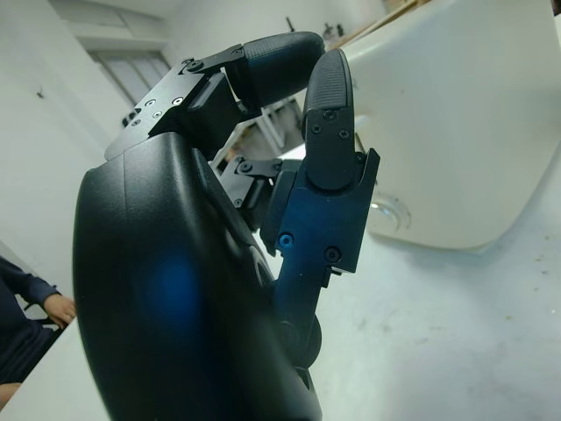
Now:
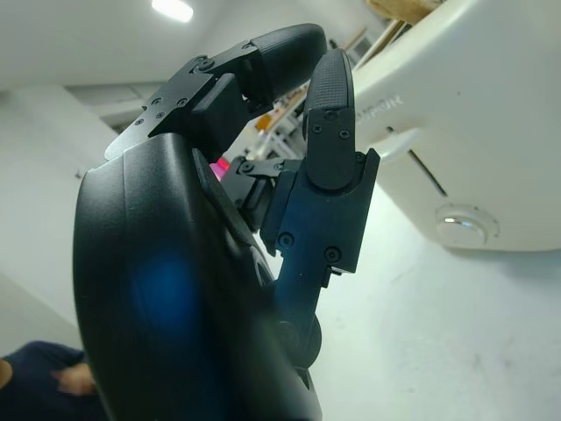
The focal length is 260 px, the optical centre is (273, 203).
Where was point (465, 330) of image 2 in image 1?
[363, 299]
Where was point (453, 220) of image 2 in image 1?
[377, 206]
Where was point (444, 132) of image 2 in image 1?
[384, 124]
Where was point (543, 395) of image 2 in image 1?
[408, 358]
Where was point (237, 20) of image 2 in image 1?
out of view
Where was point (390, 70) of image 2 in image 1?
[353, 55]
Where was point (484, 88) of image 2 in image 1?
[422, 91]
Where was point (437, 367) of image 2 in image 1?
[333, 324]
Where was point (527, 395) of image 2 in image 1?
[394, 356]
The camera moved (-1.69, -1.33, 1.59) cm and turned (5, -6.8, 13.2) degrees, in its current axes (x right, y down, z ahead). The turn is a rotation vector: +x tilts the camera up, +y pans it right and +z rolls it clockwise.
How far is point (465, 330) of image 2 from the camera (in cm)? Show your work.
In image 1: (363, 299)
Lens distortion: small
Without the rotation = (363, 299) rotated by (-5, 6.8, -13.2) degrees = (428, 302)
Shift in x = 428 - 465 = -37 px
Pixels from centre = 428 - 273 = 155 px
Depth = (focal length * move right - pixels from centre * move ahead) / shift = (260 * (-1.69) - 155 * 1.59) / (-37) = (-439.4 - 246.45) / (-37) = -685.85 / (-37) = 18.5 cm
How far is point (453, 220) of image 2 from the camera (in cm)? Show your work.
In image 1: (377, 206)
Lens distortion: small
Without the rotation = (377, 206) rotated by (-5, 6.8, -13.2) degrees = (415, 200)
Shift in x = 415 - 453 = -38 px
Pixels from centre = 415 - 273 = 142 px
Depth = (focal length * move right - pixels from centre * move ahead) / shift = (260 * (-1.69) - 142 * 1.59) / (-38) = (-439.4 - 225.78) / (-38) = -665.18 / (-38) = 17.5 cm
